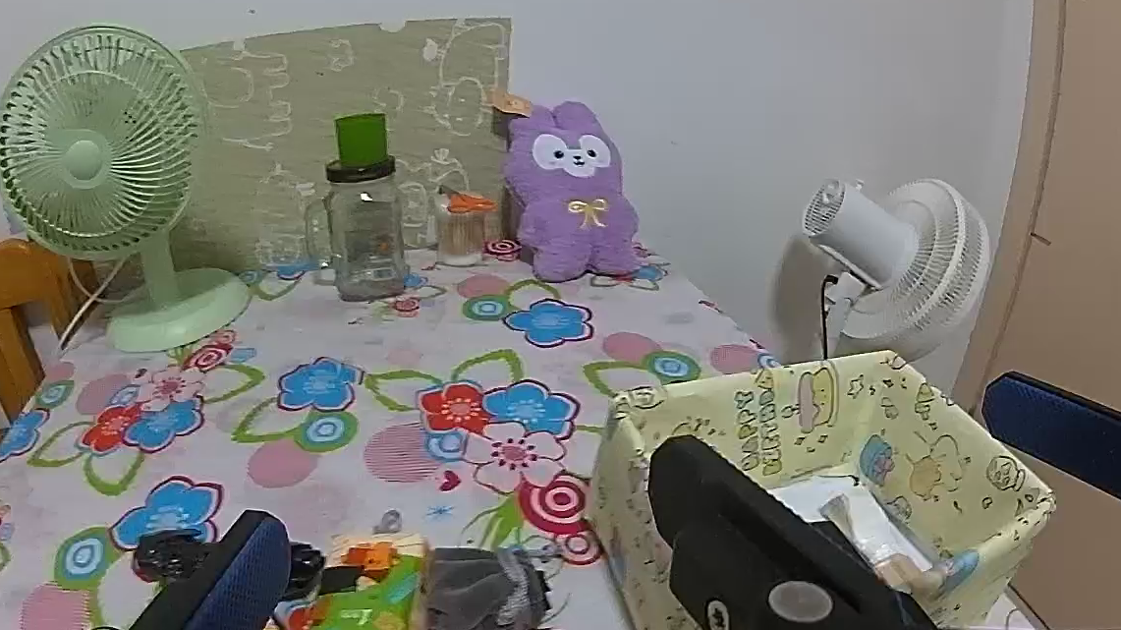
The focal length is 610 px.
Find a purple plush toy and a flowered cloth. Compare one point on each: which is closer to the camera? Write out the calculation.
Purple plush toy: pixel (565, 169), depth: about 64.2 cm
Flowered cloth: pixel (450, 404), depth: about 45.5 cm
Compare the depths: 45.5 < 64.2
Answer: flowered cloth
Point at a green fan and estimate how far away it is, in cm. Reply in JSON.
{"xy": [100, 116], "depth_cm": 37.3}
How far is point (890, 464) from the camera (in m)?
0.324
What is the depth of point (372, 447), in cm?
40.9
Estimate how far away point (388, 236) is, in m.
0.592
